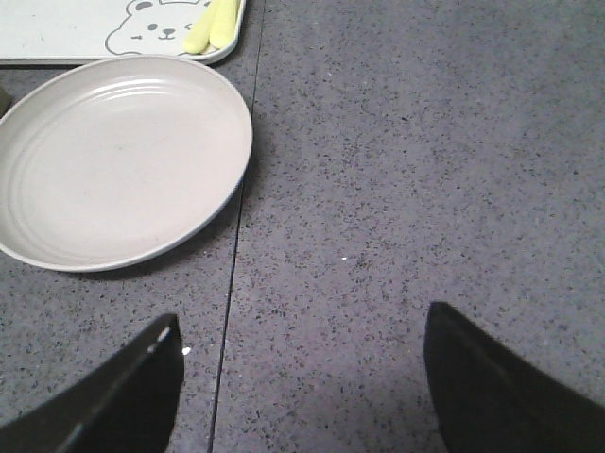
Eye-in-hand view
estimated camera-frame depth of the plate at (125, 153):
36.3 centimeters
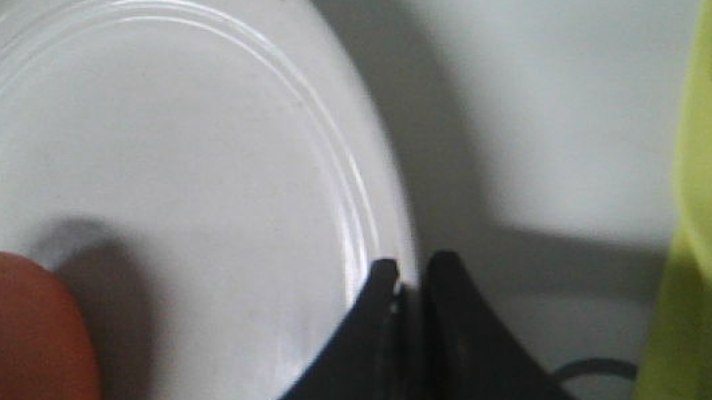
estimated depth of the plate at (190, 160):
16.2 centimeters
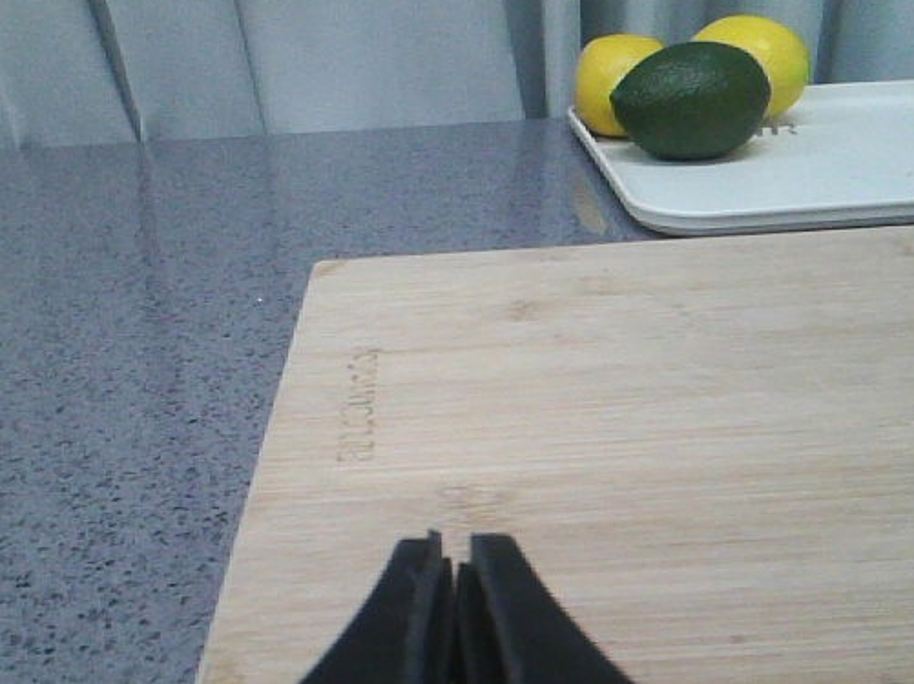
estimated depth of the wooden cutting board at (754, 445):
23.0 centimeters
